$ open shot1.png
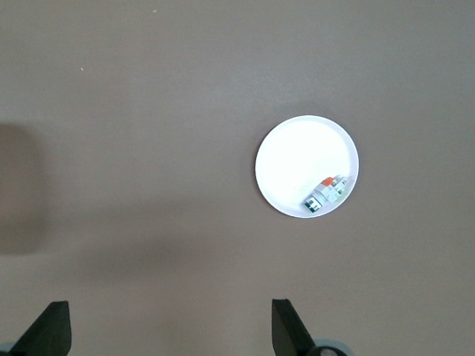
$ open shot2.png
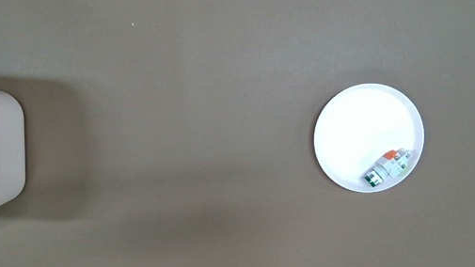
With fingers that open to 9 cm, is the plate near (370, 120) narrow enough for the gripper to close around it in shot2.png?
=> no
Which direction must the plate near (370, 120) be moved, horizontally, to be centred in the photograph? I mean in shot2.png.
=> left
